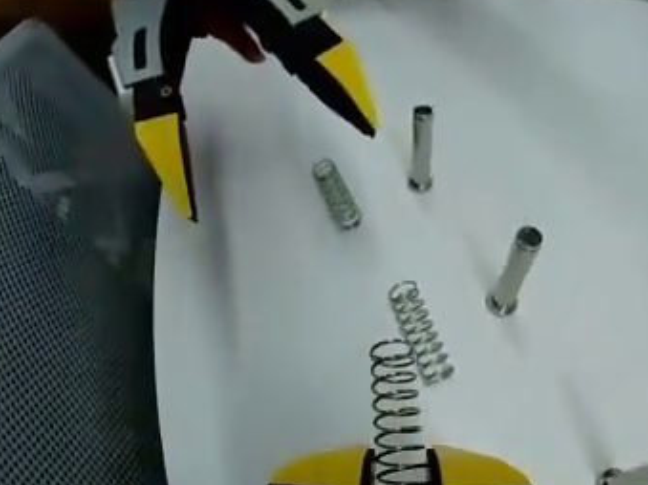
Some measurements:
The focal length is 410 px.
- Distance of pixel 471,304 relative to pixel 574,470?
A) 209 mm B) 101 mm
- B
- Depth reading at pixel 394,142?
A) 159 mm B) 287 mm
- B
- How far away from the viewer does pixel 471,304 sit?
A) 199 mm B) 287 mm C) 138 mm D) 95 mm
- A
- pixel 239,168 further than 200 mm from cam
A) Yes B) No
- A
- Tell me how far into the scene pixel 618,342 sits, measured from the camera.
A) 488 mm B) 99 mm C) 168 mm D) 286 mm
- C
